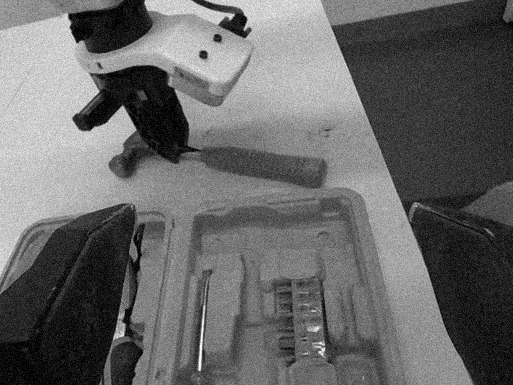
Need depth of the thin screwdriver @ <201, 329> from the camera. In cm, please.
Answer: 22.4
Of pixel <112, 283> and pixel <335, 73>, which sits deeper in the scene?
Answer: pixel <335, 73>
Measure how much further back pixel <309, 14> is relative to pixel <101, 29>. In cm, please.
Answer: 23.0
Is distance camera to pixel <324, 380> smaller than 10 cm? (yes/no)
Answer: no
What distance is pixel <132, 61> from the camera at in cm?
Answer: 23.8
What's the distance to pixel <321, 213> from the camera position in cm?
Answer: 26.6
